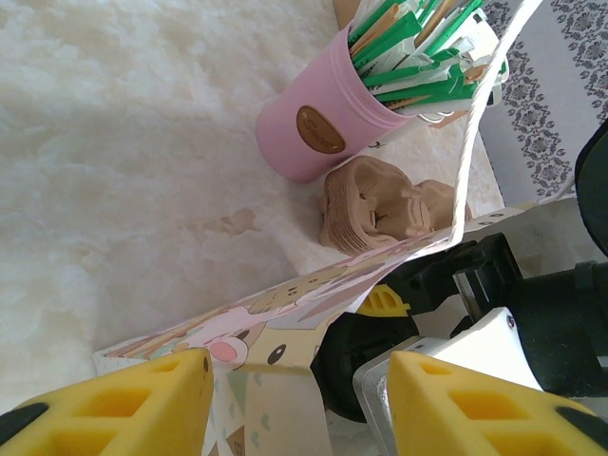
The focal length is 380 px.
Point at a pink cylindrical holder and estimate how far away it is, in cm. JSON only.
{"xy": [326, 118], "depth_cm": 34.6}
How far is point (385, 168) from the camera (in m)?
0.414
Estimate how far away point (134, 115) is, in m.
0.352
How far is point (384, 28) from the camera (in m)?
0.265
